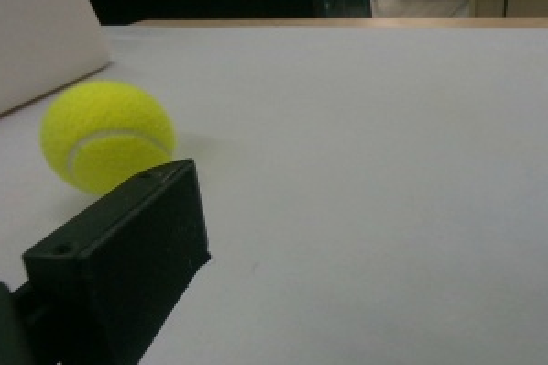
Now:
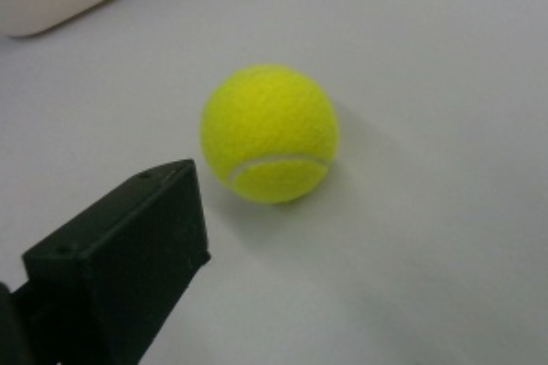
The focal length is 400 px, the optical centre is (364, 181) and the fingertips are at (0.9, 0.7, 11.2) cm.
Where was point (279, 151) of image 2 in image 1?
[107, 127]
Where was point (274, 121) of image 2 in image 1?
[100, 105]
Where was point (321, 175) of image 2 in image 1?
[160, 156]
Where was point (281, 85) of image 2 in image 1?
[106, 84]
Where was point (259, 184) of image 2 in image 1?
[95, 161]
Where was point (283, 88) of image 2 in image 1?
[108, 85]
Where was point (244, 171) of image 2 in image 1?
[79, 151]
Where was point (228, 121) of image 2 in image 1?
[59, 113]
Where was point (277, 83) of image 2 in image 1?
[103, 84]
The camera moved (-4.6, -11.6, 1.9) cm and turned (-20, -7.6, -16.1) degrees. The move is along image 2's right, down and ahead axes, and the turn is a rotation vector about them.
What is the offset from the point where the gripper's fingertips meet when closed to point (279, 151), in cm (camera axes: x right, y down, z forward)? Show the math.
Match in image 1: (107, 127)
Lens distortion: small
Without the rotation = (107, 127) rotated by (20, 7.6, 16.1) degrees = (192, -88)
Parallax in y = -88 − 151 = -239 px
Pixels from centre = -88 − 181 = -269 px
Depth = (focal length × move down − pixels from centre × move ahead) ÷ parallax = (400 × (-11.6) − (-269) × 1.9) ÷ (-239) = (-4640 − (-511.1)) ÷ (-239) = -4128.9 ÷ (-239) = 17.3 cm
Right of the camera = (x − centre x) × depth ÷ focal length = (279 − 364) × 17.3 ÷ 400 = -3.7 cm
Down from the camera = (y − centre y) × depth ÷ focal length = (151 − 181) × 17.3 ÷ 400 = -1.3 cm
Offset = (right, down, depth) − fingertips = (-3.7, -1.3, 17.3) − (0.9, 0.7, 11.2) = (-4.6, -2.0, 6.1) cm
Between the fingers? no
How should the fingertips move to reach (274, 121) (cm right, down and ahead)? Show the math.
Match in image 1: (100, 105)
Lens distortion: small
Without the rotation = (100, 105) rotated by (20, 7.6, 16.1) degrees = (187, -117)
Parallax in y = -117 − 121 = -238 px
Pixels from centre = -117 − 181 = -298 px
Depth = (focal length × move down − pixels from centre × move ahead) ÷ parallax = (400 × (-11.6) − (-298) × 1.9) ÷ (-238) = (-4640 − (-566.2)) ÷ (-238) = -4073.8 ÷ (-238) = 17.1 cm
Right of the camera = (x − centre x) × depth ÷ focal length = (274 − 364) × 17.1 ÷ 400 = -3.8 cm
Down from the camera = (y − centre y) × depth ÷ focal length = (121 − 181) × 17.1 ÷ 400 = -2.6 cm
Offset = (right, down, depth) − fingertips = (-3.8, -2.6, 17.1) − (0.9, 0.7, 11.2) = (-4.7, -3.3, 5.9) cm
Between the fingers? no
